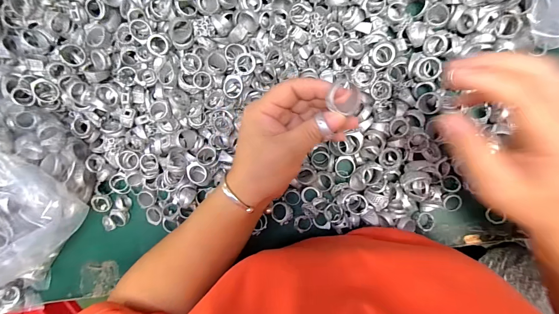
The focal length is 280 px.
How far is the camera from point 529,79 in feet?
0.543

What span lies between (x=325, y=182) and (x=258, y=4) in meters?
0.227

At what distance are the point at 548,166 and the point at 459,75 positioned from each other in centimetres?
7.4

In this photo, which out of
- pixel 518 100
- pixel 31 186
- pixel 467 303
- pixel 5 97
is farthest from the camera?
pixel 5 97

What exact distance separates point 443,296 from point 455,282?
2.1 cm

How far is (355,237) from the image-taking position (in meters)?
0.276

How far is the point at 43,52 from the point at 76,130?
0.098 m

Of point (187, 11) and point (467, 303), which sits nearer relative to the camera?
point (467, 303)

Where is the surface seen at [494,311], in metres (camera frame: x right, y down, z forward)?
(0.138, 0.099, 0.181)

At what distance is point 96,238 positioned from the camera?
418 mm

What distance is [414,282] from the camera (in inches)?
8.16

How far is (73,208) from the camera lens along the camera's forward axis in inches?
14.73

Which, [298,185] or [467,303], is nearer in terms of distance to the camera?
[467,303]

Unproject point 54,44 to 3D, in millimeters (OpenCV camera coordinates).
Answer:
(-273, -137, 344)

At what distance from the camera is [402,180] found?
319 millimetres

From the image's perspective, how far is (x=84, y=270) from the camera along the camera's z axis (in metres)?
0.410

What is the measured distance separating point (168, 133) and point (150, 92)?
5.6cm

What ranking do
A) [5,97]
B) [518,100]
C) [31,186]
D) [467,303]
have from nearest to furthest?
1. [518,100]
2. [467,303]
3. [31,186]
4. [5,97]

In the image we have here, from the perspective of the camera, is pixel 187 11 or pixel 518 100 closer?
pixel 518 100

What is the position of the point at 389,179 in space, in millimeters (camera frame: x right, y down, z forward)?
(130, 26, 335)

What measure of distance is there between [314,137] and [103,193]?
32.8 centimetres

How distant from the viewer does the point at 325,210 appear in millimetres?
345

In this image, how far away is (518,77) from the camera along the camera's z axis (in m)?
0.167
